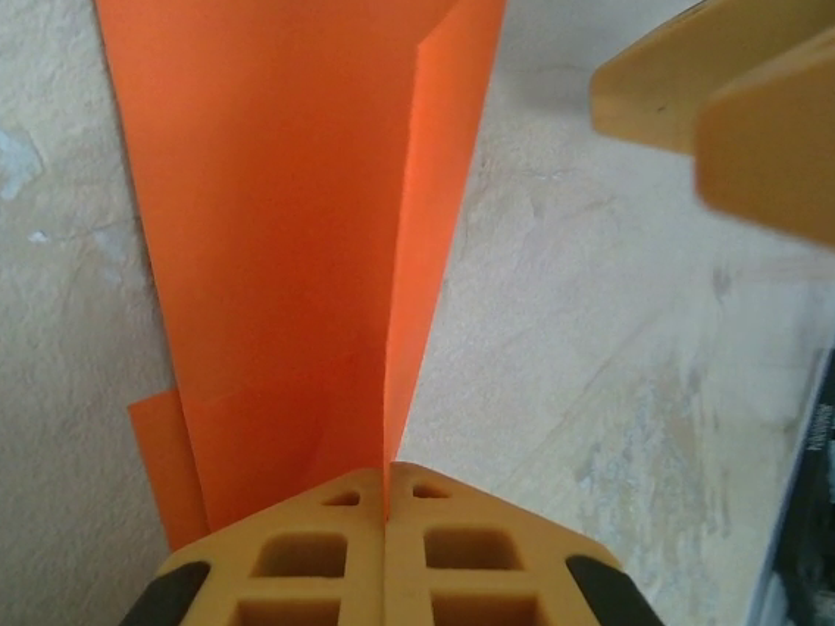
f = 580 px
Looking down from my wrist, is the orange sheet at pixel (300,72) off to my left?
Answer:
yes
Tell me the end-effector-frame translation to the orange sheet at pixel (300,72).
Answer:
left by 1.6 cm, up by 6.0 cm and forward by 4.4 cm
